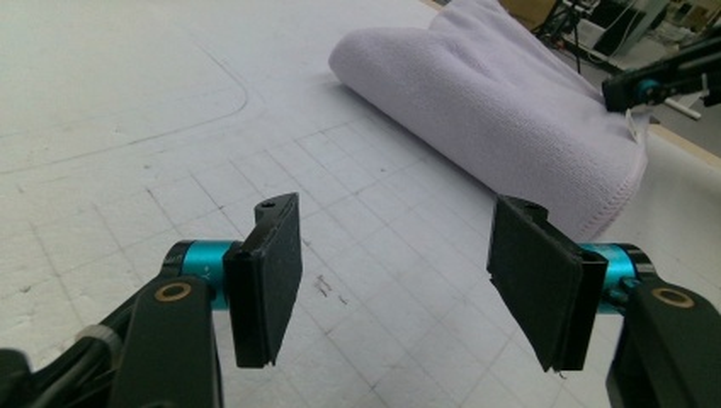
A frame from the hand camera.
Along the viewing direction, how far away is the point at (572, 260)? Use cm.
~7 cm

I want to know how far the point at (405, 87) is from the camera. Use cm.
~22 cm

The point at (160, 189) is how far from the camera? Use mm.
~157 mm

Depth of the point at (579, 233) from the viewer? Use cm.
~19 cm

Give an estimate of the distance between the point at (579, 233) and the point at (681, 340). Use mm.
~146 mm

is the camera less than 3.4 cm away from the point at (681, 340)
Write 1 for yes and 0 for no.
0

